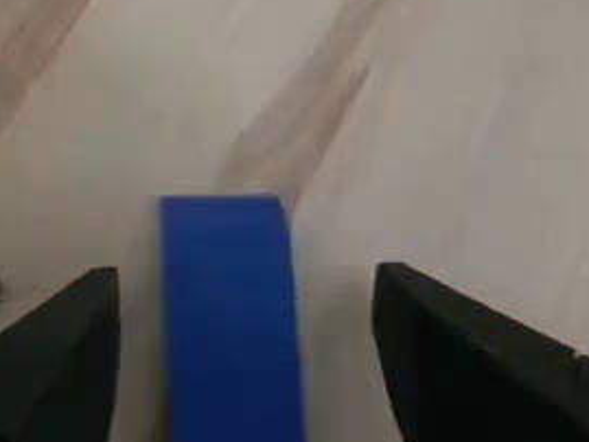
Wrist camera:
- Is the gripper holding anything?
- It doesn't look like it; there seem to be gaps between the dark fingers and the blue object between them.
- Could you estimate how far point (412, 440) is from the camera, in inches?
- 3.8 inches, roughly.
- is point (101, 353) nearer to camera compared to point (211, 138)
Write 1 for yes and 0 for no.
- 1
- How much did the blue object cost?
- Can't tell from the photo.
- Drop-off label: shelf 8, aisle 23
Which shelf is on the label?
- The label says shelf 8.
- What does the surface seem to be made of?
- It seems to be made of light wood, or something with a wood-grain look.
